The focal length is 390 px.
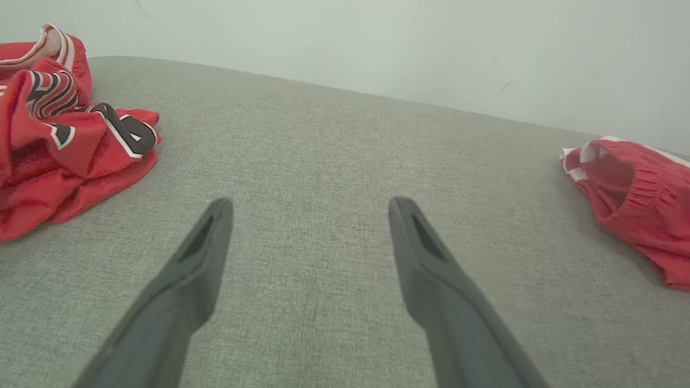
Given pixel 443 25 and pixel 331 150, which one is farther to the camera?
pixel 443 25

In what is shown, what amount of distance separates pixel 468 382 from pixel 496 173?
0.30 m

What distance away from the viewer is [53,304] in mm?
172

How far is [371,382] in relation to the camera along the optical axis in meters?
0.18

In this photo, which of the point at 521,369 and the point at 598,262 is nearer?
the point at 521,369

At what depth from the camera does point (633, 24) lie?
1.936 ft

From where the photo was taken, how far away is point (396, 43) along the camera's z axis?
1.964ft

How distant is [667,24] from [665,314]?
548 mm

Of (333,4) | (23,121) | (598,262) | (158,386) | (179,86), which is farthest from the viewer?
(333,4)

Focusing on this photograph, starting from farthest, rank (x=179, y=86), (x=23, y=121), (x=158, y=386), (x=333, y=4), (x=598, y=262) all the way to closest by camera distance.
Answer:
(x=333, y=4) > (x=179, y=86) > (x=598, y=262) > (x=23, y=121) > (x=158, y=386)

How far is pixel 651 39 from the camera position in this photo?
60.3 centimetres

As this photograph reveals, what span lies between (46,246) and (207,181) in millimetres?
102

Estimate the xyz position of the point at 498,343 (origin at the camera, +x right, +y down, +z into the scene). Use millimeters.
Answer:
(27, 26, 69)

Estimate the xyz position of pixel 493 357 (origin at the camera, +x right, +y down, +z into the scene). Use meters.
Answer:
(0.025, 0.028, 0.067)

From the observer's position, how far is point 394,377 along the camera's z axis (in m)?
0.18

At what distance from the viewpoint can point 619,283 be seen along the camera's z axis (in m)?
0.26

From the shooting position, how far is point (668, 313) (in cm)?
24.9

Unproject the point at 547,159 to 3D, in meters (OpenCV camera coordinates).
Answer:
(0.196, -0.034, 0.389)

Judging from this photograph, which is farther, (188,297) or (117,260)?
(117,260)

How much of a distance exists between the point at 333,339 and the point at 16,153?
7.75 inches

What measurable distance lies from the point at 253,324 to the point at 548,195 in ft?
0.86

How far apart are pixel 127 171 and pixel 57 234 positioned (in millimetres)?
58

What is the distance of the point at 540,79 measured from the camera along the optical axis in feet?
2.09
